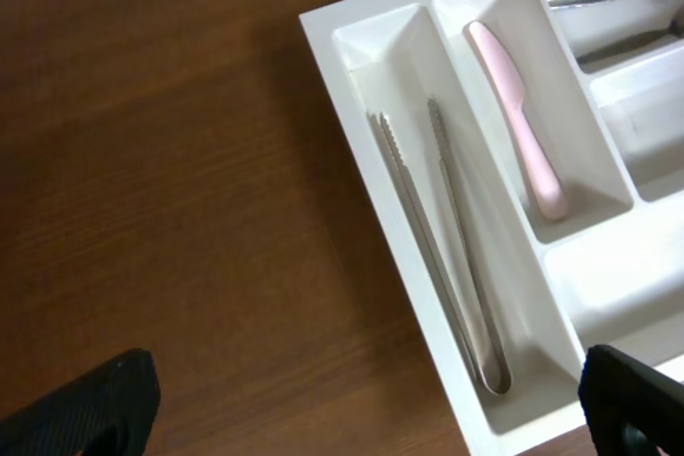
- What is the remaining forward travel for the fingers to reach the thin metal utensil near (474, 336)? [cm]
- The thin metal utensil near (474, 336): 19.6 cm.
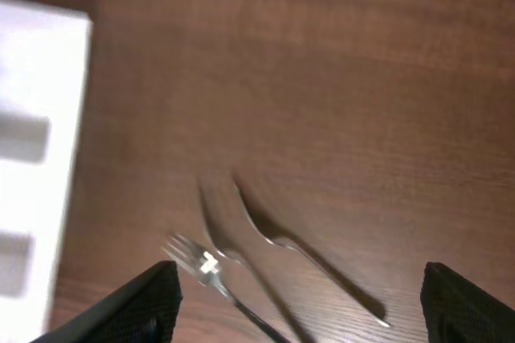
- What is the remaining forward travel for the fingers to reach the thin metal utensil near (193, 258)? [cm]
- The thin metal utensil near (193, 258): 16.6 cm.
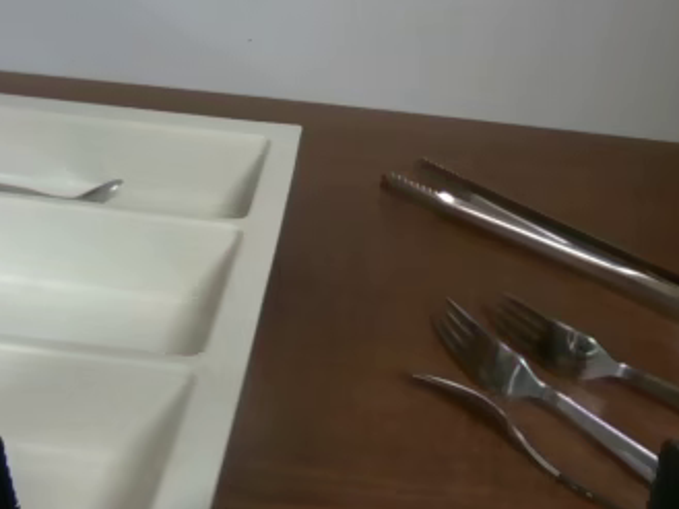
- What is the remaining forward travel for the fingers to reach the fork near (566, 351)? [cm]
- The fork near (566, 351): 21.5 cm.
